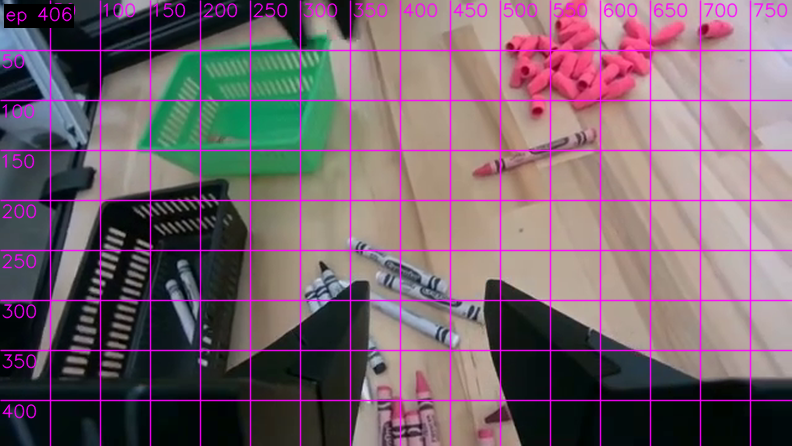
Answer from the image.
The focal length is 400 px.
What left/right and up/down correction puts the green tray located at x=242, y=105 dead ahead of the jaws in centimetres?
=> left 16.3 centimetres, up 2.8 centimetres
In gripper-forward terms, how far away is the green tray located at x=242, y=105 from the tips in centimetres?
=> 32.1 centimetres
